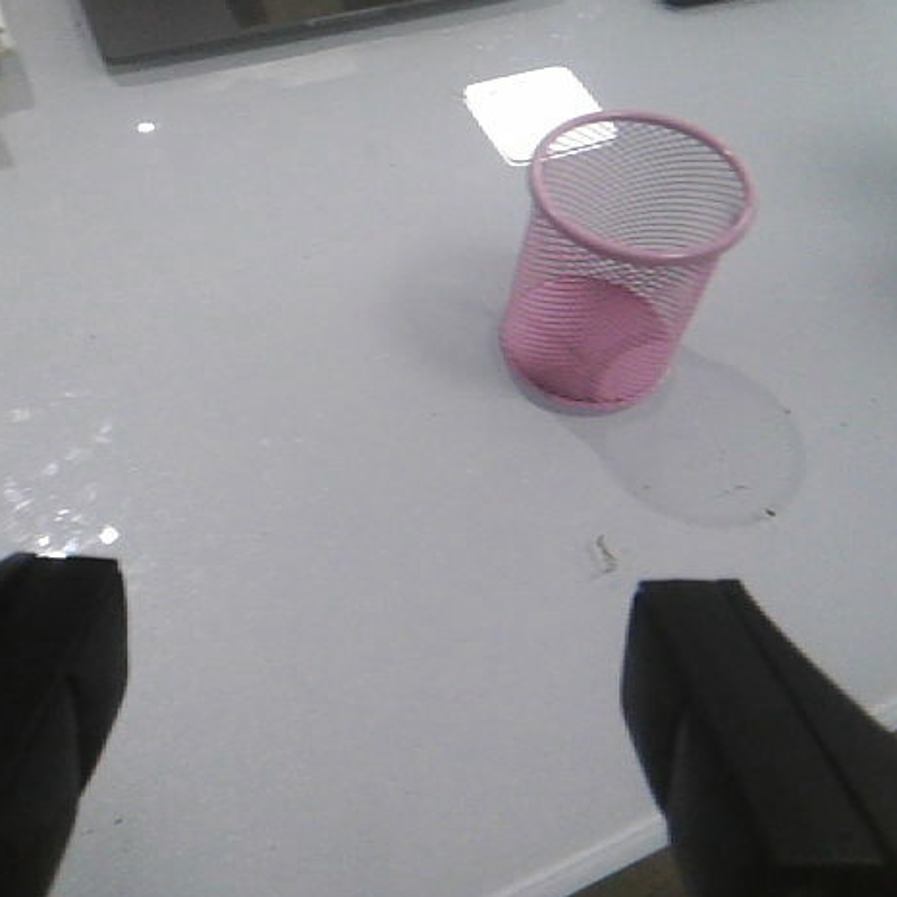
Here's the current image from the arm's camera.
Is the cup too wide for fingers limited to a 0.06m opening?
A) Yes
B) No
Answer: A
Holding the camera still, in which sideways direction must the cup be moved to be centred in the image?
A) right
B) left
Answer: B
